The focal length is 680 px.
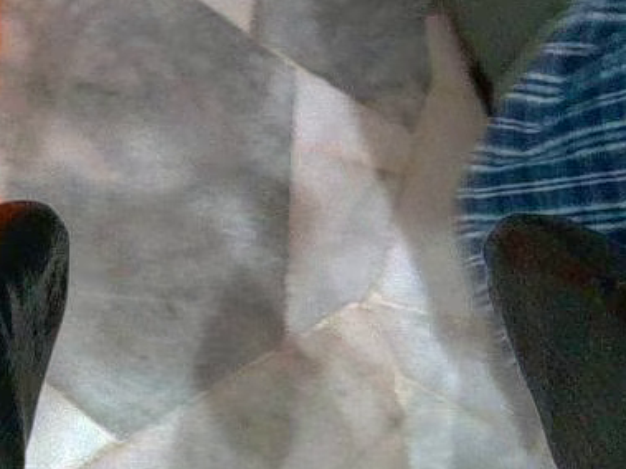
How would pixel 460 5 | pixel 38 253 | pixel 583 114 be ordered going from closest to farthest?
pixel 38 253 < pixel 583 114 < pixel 460 5

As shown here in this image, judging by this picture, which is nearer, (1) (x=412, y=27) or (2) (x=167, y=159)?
(2) (x=167, y=159)

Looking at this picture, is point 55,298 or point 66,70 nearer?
point 55,298

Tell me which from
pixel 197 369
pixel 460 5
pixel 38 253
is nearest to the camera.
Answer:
pixel 38 253

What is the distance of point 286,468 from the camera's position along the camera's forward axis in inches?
26.84

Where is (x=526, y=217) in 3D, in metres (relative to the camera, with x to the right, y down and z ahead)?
(0.030, -0.003, 0.098)

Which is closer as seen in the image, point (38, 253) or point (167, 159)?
point (38, 253)

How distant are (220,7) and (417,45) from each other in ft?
0.840

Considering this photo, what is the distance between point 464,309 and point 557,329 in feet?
2.345

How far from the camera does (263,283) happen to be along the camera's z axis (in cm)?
72.3

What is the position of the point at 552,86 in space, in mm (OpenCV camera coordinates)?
(140, -87, 402)

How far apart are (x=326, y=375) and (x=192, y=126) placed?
0.312 meters

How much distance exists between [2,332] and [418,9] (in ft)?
2.879

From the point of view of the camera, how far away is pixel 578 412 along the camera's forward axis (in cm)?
8.5

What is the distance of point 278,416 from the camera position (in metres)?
0.692

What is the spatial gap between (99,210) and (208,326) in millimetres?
168

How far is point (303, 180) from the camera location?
2.524 feet

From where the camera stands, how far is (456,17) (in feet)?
2.774

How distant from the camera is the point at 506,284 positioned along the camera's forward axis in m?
0.105

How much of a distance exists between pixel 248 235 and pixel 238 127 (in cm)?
12.8

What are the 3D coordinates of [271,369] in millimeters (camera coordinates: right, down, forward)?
(-43, 140, 703)

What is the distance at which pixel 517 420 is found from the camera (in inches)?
30.28

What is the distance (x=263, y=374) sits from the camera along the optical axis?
699 millimetres
